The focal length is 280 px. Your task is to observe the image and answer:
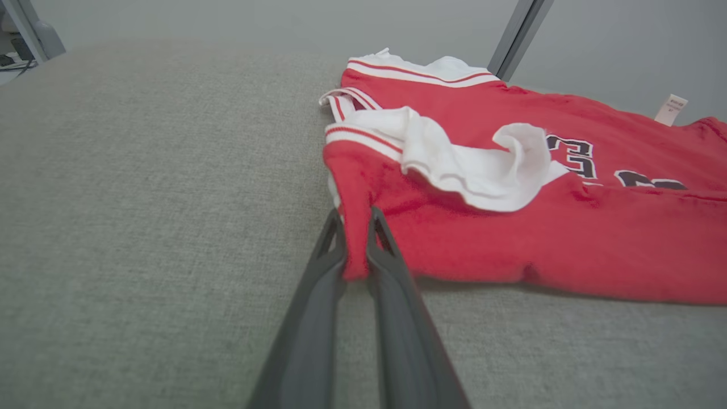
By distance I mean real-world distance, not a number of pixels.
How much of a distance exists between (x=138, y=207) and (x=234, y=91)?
0.130 meters

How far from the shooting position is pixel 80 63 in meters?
0.251

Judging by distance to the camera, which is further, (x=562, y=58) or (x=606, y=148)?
(x=562, y=58)

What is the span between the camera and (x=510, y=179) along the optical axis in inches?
5.85

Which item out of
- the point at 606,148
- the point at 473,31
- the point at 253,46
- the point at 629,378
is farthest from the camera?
the point at 473,31

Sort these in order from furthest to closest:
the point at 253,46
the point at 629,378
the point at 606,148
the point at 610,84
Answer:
the point at 610,84
the point at 253,46
the point at 606,148
the point at 629,378

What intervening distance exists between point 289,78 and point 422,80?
12.9cm

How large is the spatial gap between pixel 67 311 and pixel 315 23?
0.606 m

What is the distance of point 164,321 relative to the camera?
0.108m

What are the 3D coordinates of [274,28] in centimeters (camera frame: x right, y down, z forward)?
(-18.3, -34.8, 57.1)

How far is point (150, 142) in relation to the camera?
0.573 feet

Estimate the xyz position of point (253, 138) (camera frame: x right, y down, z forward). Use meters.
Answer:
(-0.075, -0.039, 0.189)

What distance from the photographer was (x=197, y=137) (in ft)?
0.604

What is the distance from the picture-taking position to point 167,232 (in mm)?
133

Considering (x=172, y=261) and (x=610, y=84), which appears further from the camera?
(x=610, y=84)

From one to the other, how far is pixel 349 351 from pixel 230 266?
6.5 cm

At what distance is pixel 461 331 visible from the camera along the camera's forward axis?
12.3 centimetres

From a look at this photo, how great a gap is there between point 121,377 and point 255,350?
0.047 m

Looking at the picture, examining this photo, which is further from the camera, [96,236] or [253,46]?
[253,46]

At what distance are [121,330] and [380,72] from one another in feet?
0.876

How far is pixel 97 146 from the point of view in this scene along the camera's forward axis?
0.168 metres

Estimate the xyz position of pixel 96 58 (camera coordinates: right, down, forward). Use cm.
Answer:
(-26.2, -13.5, 26.0)

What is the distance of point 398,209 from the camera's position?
0.420 feet
